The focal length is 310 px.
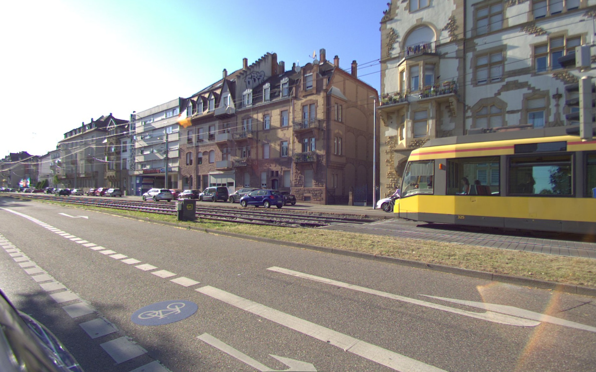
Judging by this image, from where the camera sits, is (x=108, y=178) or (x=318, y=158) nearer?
(x=318, y=158)

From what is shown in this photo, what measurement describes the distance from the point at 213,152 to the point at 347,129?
2019 centimetres

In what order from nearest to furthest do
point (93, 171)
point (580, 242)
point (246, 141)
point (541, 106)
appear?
point (580, 242), point (541, 106), point (246, 141), point (93, 171)

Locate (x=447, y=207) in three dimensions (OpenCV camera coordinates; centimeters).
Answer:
(539, 76, 1086)

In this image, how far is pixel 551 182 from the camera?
9115 mm

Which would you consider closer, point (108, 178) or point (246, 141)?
point (246, 141)

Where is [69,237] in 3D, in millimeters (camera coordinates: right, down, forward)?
(-6773, 1550, 9389)

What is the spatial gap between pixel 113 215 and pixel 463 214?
1642 cm

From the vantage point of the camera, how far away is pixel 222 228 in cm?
995

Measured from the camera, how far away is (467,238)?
8844mm

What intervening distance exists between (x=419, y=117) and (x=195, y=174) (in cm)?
3378

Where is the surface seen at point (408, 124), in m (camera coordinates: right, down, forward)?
(9.25, -4.70, 24.80)

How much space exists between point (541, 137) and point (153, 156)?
56999 mm

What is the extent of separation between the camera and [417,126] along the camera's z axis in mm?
24636

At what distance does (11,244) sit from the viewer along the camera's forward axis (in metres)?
8.46

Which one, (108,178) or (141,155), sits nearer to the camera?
(141,155)

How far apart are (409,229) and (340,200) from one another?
884 inches

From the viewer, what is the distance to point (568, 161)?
8795mm

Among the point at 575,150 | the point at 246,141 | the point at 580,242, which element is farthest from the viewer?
the point at 246,141

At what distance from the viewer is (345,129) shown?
34.4 metres

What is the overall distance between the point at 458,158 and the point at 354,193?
62.1ft

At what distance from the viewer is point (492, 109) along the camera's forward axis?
73.8 ft

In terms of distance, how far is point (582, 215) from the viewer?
8.54m
